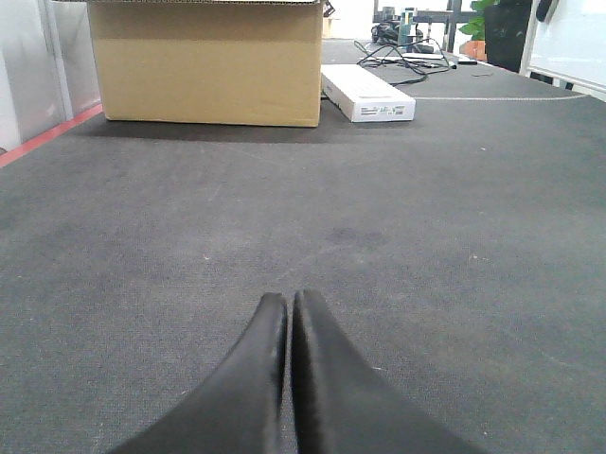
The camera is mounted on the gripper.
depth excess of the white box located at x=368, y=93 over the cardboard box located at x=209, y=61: 16.3 cm
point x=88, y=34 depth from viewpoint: 105.0 cm
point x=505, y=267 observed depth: 47.3 cm
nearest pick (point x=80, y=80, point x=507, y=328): point x=507, y=328
